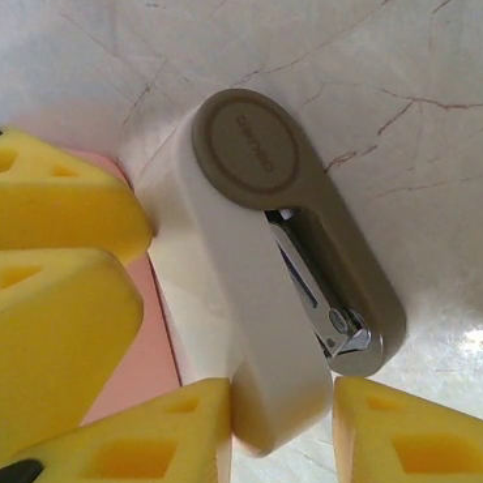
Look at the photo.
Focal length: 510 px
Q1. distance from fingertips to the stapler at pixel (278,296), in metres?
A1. 0.020 m

